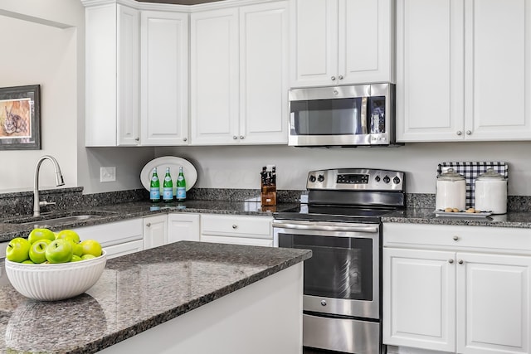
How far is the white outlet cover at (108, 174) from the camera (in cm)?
418.0
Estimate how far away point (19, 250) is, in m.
1.384
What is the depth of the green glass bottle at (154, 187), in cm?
430.5
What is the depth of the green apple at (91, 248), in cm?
146.7
